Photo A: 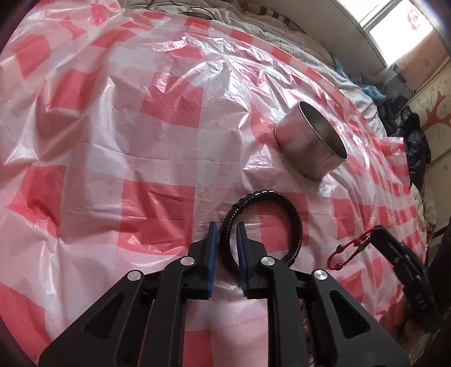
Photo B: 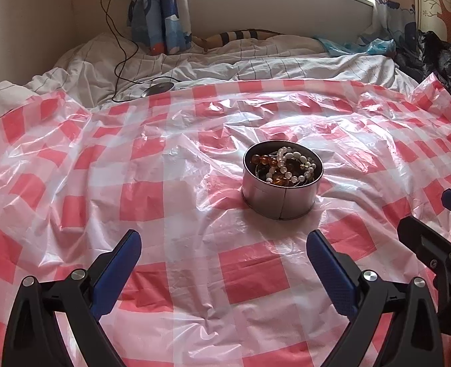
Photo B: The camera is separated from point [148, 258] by 20.0 centimeters.
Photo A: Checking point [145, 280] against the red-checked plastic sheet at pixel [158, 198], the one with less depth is point [145, 280].
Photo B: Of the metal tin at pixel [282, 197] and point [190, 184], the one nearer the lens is the metal tin at pixel [282, 197].
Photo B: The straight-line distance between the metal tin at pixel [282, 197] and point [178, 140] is 19.3 centimeters.
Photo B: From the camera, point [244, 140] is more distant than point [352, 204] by 10.9 centimeters.
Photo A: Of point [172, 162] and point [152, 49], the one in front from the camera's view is point [172, 162].
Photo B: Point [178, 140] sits 32.0 centimeters from the camera.
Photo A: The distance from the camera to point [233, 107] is 17.0 centimeters.
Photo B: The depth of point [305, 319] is 14.6 centimeters.
